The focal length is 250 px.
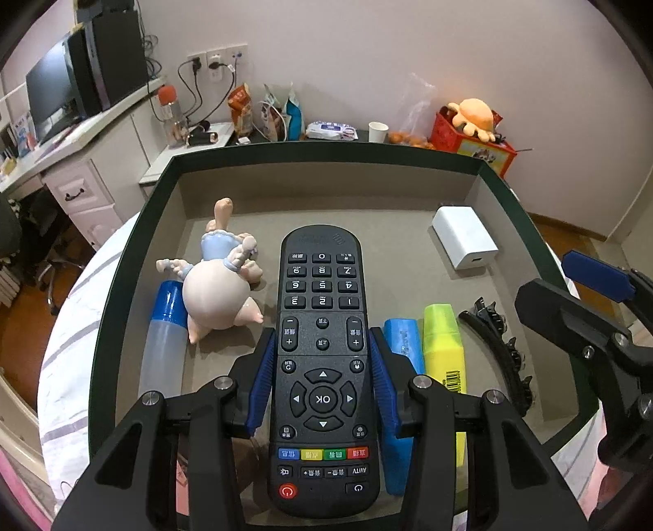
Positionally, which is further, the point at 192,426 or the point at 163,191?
the point at 163,191

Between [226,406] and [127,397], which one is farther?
[127,397]

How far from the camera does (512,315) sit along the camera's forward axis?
16.0 cm

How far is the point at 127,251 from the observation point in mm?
114

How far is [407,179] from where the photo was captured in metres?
0.205

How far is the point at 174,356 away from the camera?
116mm

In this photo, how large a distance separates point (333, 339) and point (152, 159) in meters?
1.028

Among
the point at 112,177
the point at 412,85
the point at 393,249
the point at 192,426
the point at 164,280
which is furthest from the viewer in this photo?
the point at 412,85

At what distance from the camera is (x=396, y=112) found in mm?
870

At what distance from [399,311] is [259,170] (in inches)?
5.86

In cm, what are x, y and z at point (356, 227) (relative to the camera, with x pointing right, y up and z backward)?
(2.4, 3.0, -20.1)

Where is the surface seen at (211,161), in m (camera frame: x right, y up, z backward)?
(-0.091, 0.083, -0.174)

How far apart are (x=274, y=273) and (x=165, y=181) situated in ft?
0.364

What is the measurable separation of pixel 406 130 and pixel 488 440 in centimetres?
104.8

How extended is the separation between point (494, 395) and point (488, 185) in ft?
0.656

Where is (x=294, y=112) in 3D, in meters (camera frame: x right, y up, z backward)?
(-0.108, 0.525, -0.748)

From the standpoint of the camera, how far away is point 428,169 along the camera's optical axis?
0.654ft

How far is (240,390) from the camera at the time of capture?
2.87 inches

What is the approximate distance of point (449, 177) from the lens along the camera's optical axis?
0.673 ft

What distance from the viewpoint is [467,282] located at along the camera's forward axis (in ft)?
0.582

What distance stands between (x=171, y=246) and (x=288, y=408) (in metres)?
0.144

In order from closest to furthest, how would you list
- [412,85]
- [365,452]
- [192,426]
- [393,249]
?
[192,426] < [365,452] < [393,249] < [412,85]

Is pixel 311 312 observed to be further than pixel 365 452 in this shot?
Yes
